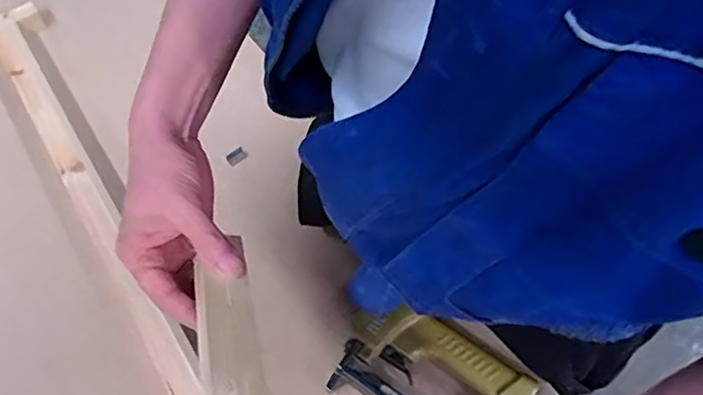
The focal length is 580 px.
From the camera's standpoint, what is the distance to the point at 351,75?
0.385 m

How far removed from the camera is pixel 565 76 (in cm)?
21.3

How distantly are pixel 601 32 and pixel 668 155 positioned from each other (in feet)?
0.161

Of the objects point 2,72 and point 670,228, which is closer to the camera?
point 670,228

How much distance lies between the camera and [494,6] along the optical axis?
0.220 meters

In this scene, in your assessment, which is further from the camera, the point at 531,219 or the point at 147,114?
the point at 147,114

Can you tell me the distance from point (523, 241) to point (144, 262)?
247 mm

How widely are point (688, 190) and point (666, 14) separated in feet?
0.187

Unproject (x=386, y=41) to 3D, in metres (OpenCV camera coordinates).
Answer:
(0.018, -0.086, 0.331)

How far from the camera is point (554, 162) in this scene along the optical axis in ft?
0.781

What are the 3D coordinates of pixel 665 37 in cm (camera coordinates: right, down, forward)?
(9.5, -4.9, 19.7)

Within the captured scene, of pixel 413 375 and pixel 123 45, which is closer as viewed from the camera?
pixel 413 375

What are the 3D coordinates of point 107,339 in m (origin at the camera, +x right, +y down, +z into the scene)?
(-0.251, 0.146, 0.560)

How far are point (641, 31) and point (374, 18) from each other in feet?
0.528

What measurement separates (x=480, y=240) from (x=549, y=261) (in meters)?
0.035

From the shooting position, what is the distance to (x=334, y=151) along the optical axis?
32.1 centimetres

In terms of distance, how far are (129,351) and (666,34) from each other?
524 millimetres

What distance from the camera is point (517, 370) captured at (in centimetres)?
54.2

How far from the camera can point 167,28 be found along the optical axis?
0.395 metres

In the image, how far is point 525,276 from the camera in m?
0.279

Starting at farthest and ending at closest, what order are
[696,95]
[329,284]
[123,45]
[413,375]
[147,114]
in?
[123,45]
[329,284]
[413,375]
[147,114]
[696,95]

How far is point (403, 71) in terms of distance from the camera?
1.086 ft

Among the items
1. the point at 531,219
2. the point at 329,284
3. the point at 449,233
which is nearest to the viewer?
the point at 531,219
